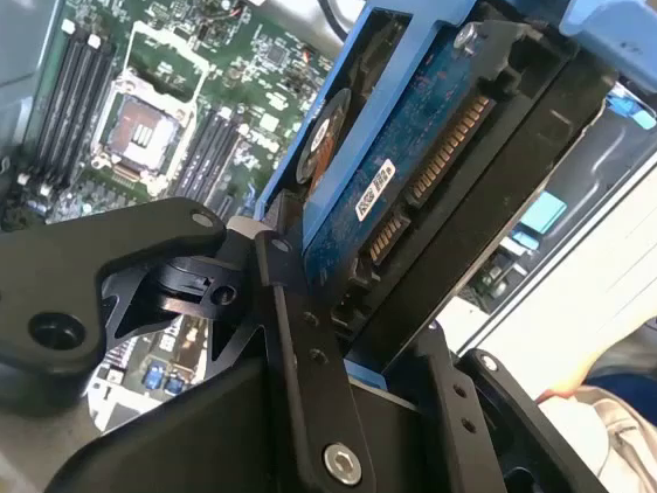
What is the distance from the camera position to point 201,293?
10.7 cm

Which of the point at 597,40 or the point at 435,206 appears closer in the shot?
the point at 597,40

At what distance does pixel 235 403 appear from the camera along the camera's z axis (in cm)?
7.5

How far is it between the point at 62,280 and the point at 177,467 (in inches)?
1.37

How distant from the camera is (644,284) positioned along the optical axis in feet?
1.918

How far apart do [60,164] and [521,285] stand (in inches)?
16.77

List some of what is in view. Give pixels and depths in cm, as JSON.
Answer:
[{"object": "disk", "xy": [409, 153], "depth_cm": 10.5}]

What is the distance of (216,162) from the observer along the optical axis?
441mm

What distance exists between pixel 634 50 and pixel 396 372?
80 mm

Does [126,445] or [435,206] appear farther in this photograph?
[435,206]

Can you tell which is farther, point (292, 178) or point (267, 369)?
point (292, 178)

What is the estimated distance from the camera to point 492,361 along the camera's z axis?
0.405ft

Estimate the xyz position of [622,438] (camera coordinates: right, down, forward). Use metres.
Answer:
(0.526, 0.344, 0.831)

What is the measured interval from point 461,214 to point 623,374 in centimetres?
115.5

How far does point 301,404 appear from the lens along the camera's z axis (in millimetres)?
71

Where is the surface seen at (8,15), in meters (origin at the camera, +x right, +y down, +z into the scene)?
(-0.216, -0.156, 0.305)

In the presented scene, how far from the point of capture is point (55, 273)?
73mm

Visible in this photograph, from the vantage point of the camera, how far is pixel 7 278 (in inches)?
2.67
